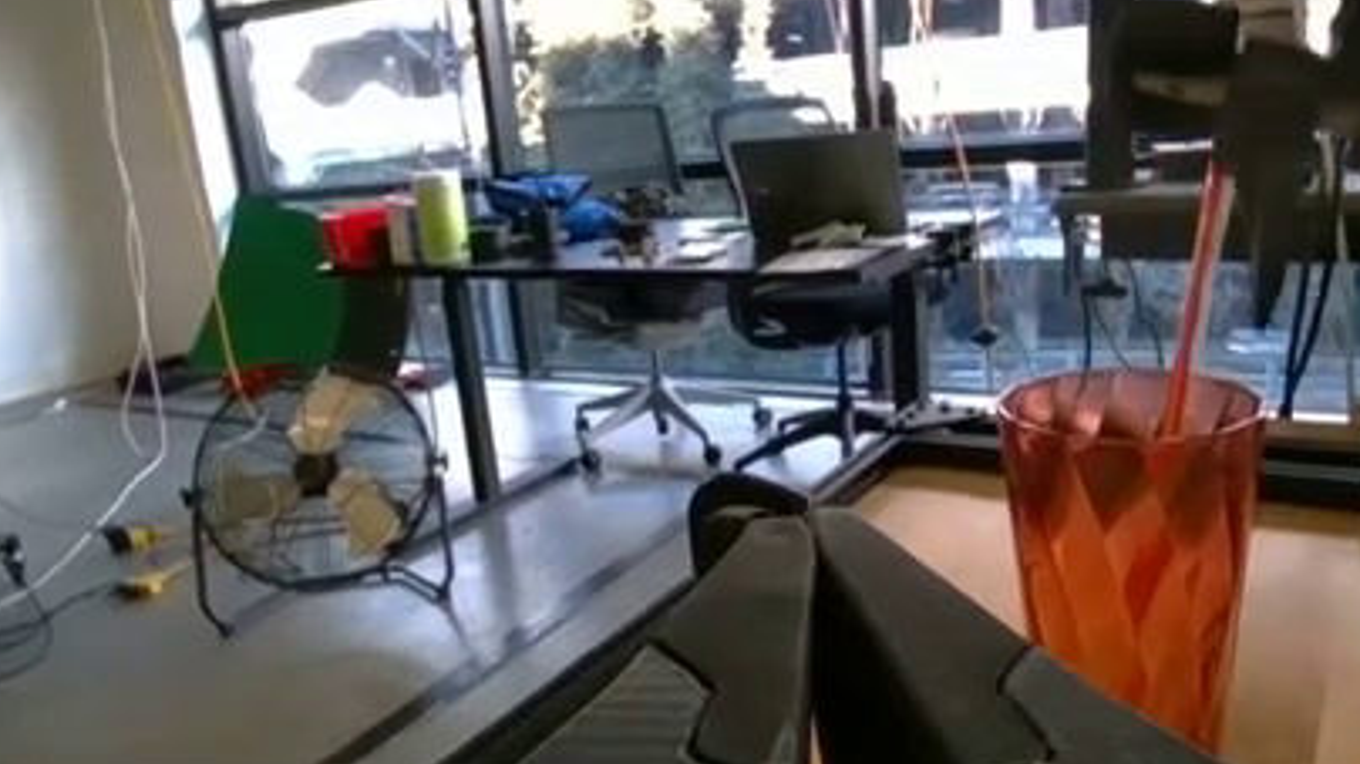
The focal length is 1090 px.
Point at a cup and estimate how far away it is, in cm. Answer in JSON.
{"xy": [1129, 503], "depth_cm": 37.5}
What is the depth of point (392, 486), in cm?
339.0
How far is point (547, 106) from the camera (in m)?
4.350
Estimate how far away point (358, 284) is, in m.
3.574
